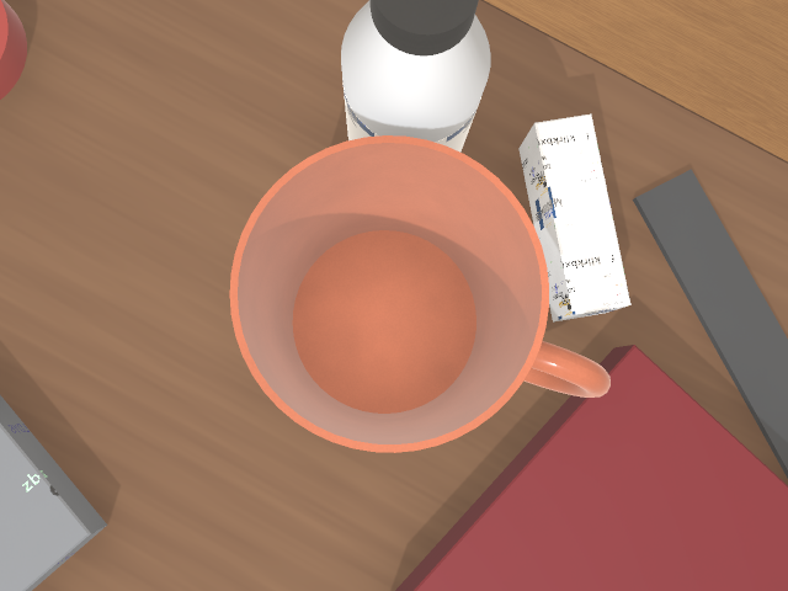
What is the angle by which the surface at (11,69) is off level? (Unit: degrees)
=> roughly 90 degrees
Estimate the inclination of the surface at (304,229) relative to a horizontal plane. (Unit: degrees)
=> roughly 87 degrees
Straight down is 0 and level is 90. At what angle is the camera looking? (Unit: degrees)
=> roughly 7 degrees
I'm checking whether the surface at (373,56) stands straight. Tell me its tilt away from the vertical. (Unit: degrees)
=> roughly 21 degrees
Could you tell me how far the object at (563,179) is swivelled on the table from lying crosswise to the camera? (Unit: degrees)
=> roughly 80 degrees
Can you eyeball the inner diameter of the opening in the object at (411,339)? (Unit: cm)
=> roughly 9.4 cm
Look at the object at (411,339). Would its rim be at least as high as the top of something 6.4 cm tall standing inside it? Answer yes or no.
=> yes
